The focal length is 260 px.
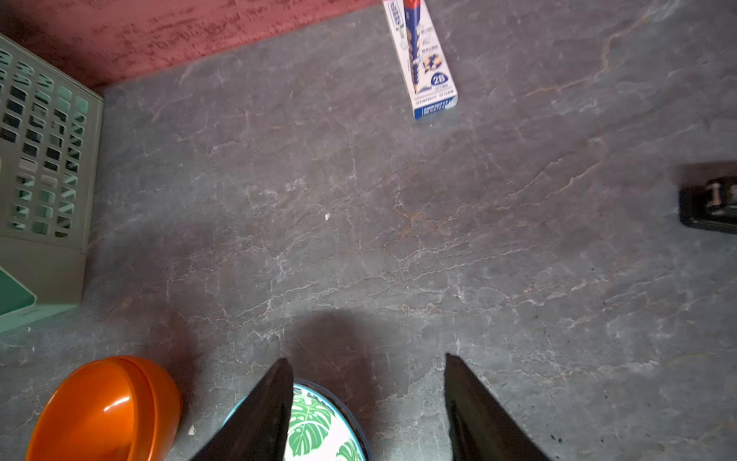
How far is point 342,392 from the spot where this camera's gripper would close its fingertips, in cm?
16.9

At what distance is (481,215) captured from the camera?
0.825ft

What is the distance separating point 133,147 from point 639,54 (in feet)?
2.105

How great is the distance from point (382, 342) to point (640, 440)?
0.195 metres

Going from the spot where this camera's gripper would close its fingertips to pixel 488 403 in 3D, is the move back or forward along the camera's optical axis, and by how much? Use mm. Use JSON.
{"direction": "back", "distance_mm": 25}

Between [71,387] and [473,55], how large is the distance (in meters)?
0.507

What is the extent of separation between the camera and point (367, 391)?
232 mm

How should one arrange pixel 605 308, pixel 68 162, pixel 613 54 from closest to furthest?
pixel 605 308 < pixel 613 54 < pixel 68 162

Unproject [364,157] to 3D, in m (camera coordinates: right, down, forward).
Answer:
(0.001, -0.073, 0.298)

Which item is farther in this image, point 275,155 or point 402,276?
point 275,155

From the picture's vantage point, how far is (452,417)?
8.6cm

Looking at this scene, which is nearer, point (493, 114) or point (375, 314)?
point (375, 314)

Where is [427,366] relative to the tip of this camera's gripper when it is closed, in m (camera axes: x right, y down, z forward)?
(0.056, 0.064, 0.132)

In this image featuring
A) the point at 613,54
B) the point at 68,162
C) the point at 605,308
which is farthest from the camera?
the point at 68,162

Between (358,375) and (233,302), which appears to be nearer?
(358,375)

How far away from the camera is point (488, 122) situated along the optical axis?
275 mm

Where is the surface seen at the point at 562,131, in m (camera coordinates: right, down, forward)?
(0.197, -0.088, 0.255)

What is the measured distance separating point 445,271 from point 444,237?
0.032 m

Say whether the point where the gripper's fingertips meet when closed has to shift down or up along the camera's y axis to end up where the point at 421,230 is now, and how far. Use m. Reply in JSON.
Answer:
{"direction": "up", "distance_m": 0.046}

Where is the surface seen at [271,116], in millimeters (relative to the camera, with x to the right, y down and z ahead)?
(-124, -137, 347)

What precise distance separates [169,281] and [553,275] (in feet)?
1.350

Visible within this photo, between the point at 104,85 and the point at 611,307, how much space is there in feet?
2.652

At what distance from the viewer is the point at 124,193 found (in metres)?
0.369

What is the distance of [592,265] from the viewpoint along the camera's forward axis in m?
0.220

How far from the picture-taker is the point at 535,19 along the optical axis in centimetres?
29.5

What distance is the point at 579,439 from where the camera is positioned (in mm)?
193

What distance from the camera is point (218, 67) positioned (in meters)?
0.396
